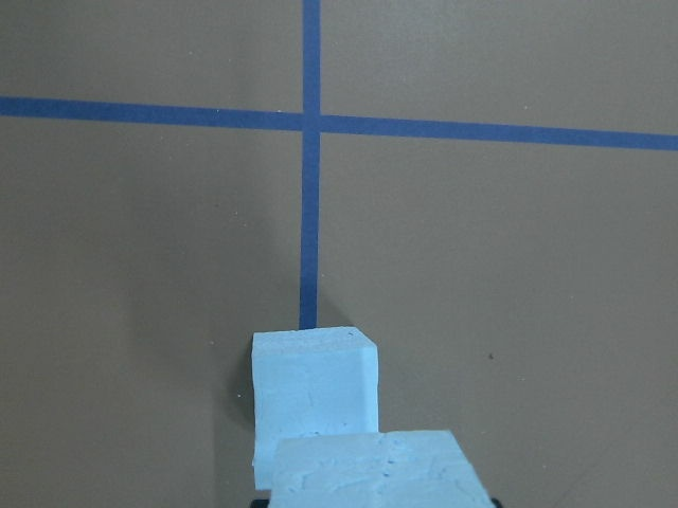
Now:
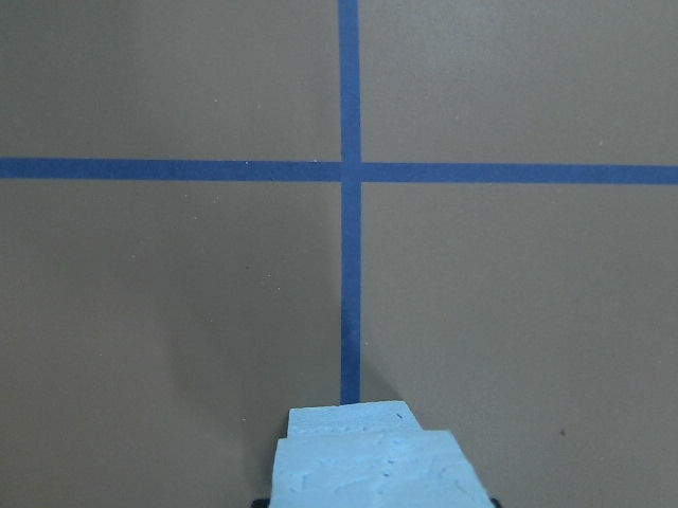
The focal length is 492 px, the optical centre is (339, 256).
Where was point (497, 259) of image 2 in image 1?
[437, 205]
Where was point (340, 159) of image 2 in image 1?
[301, 111]
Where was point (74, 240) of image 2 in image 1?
[56, 175]
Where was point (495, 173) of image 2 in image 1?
[436, 129]
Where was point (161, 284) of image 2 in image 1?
[137, 217]
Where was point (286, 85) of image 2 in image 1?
[254, 42]
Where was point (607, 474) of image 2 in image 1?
[527, 393]
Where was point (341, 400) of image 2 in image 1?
[300, 325]
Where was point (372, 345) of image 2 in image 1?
[327, 277]
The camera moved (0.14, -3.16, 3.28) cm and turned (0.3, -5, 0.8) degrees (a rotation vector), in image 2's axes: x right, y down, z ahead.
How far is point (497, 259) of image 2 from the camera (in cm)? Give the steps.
Same point in image 1: (437, 205)
Lens distortion: small
Without the rotation = (437, 205) rotated by (-0.3, 5, -0.8) degrees = (482, 205)
Disparity in y = 205 − 259 = -54 px
Pixels from centre = 205 − 256 = -51 px
Depth = (focal length × move down − pixels from centre × move ahead) / disparity = (492 × (-3.16) − (-51) × 3.28) / (-54) = (-1554.72 − (-167.28)) / (-54) = -1387.44 / (-54) = 25.7 cm
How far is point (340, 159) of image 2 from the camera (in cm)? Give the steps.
Same point in image 1: (301, 111)
Lens distortion: small
Without the rotation = (301, 111) rotated by (-0.3, 5, -0.8) degrees = (342, 114)
Disparity in y = 114 − 159 = -45 px
Pixels from centre = 114 − 256 = -142 px
Depth = (focal length × move down − pixels from centre × move ahead) / disparity = (492 × (-3.16) − (-142) × 3.28) / (-45) = (-1554.72 − (-465.76)) / (-45) = -1088.96 / (-45) = 24.2 cm
